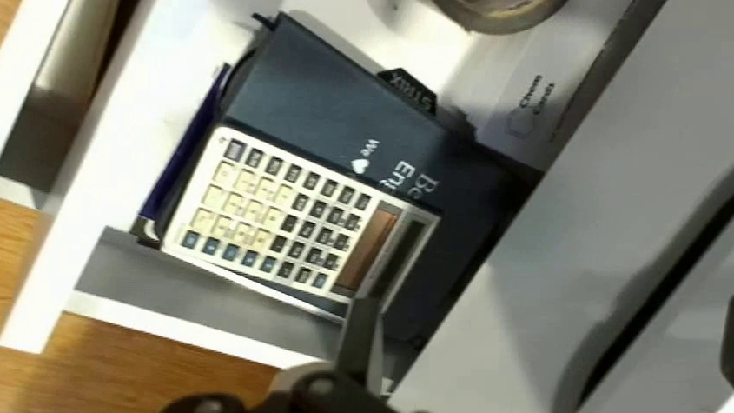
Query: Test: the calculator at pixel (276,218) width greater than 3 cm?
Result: yes
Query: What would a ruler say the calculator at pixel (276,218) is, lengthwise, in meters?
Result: about 0.134 m
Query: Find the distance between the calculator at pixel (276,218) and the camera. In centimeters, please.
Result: about 33.3 cm
